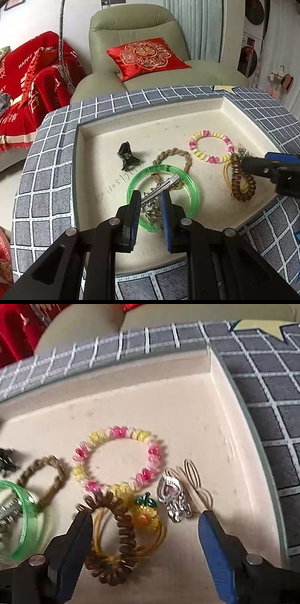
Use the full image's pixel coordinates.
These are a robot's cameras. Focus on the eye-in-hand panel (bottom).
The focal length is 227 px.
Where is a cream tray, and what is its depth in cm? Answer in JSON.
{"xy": [224, 384], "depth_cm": 17.2}
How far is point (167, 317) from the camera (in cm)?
50.5
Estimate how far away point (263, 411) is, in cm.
17.8
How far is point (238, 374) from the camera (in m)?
0.208
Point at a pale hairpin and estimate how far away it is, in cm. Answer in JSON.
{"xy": [195, 479], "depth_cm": 15.9}
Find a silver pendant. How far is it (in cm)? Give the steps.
Pixel: (173, 498)
Edges: (161, 477), (185, 517)
Apparent size = √((185 - 161)² + (517 - 477)²) = 47 px
Physical size ≈ 3.3 cm
Depth = focal length · physical size / apparent size = 227 · 3.3 / 47 = 15.9 cm
